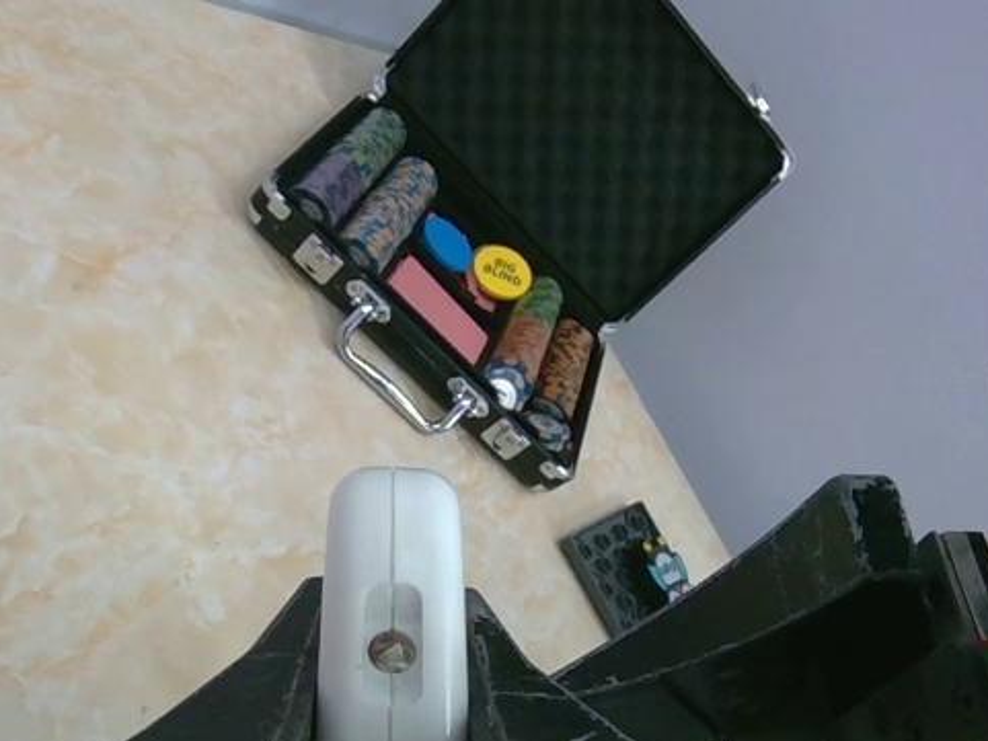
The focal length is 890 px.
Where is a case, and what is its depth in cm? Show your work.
Pixel: (596, 142)
Endpoints: (388, 65), (634, 310)
Size in the image = √((634 − 388)² + (310 − 65)²) = 347 px
Physical size ≈ 29.9 cm
Depth = focal length × physical size / size in the image = 890 × 29.9 / 347 = 76.7 cm
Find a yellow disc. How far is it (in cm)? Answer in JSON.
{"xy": [500, 265], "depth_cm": 73.5}
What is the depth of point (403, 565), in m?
0.104
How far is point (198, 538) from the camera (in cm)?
45.8
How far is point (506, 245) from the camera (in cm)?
76.9
